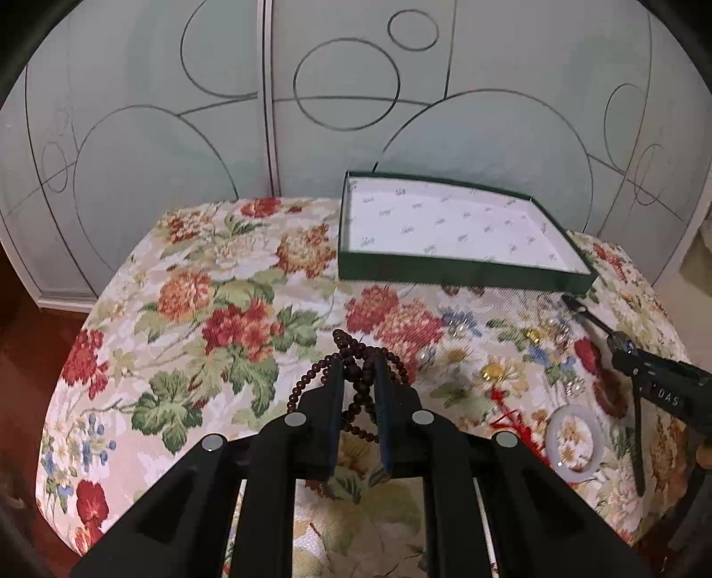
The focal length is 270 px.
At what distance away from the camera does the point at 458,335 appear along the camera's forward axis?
8.61 inches

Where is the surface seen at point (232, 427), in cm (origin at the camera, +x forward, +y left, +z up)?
(15.6, 8.6, -8.8)

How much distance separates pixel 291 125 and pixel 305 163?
6.7 centimetres

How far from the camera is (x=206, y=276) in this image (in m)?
0.253

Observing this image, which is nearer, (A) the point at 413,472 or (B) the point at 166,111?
(A) the point at 413,472

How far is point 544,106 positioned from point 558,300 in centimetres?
31.7

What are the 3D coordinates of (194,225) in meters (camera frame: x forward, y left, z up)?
(0.325, 0.233, 0.104)

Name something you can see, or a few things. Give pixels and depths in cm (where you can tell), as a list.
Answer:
- brown bead bracelet (348,344)
- red tassel (512,414): 17.0 cm
- white bangle (574,438)

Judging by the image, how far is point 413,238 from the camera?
31.3 cm

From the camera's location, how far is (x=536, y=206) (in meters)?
0.372

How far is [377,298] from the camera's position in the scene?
0.806 feet

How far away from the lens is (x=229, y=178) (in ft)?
1.266

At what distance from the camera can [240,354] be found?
197 mm

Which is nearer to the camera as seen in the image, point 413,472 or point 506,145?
point 413,472

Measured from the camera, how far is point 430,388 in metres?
0.186

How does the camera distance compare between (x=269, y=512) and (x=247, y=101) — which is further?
(x=247, y=101)

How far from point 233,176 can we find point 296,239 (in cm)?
20.8

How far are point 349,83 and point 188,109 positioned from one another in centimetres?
25.3
